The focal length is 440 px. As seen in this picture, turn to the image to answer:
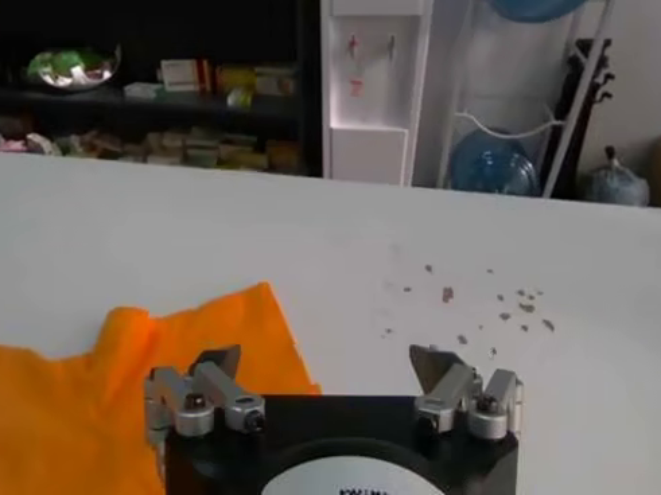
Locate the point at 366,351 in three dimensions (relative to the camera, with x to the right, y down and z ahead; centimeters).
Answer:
(2.3, 6.8, 29.1)

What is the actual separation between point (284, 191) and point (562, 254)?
25.5 centimetres

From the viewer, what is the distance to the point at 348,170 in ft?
4.90

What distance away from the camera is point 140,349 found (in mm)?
289

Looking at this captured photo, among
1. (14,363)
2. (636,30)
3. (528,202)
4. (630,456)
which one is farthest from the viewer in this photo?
(636,30)

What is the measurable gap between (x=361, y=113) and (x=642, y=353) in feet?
4.01

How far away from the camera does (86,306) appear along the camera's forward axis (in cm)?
32.2

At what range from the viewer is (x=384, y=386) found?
0.889 ft

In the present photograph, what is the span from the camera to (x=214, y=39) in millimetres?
1662

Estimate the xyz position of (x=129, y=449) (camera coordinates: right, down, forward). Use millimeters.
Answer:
(-111, 112, 236)

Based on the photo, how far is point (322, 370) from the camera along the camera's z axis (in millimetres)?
279

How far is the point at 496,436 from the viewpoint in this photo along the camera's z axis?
15.3 cm

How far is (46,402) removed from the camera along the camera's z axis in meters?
0.26

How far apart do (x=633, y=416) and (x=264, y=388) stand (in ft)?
0.70

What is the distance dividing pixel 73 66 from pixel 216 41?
21.23 inches

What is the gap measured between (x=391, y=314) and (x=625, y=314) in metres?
0.16

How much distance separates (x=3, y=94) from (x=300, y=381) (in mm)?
2020

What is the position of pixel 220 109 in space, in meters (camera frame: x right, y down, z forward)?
(-0.391, -0.487, 1.537)

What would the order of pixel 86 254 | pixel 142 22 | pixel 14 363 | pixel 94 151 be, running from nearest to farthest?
1. pixel 14 363
2. pixel 86 254
3. pixel 142 22
4. pixel 94 151

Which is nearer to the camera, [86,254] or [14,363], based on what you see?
[14,363]

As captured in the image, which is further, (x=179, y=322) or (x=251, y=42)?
(x=251, y=42)

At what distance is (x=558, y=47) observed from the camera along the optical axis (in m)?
1.52

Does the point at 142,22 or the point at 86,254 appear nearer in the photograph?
the point at 86,254
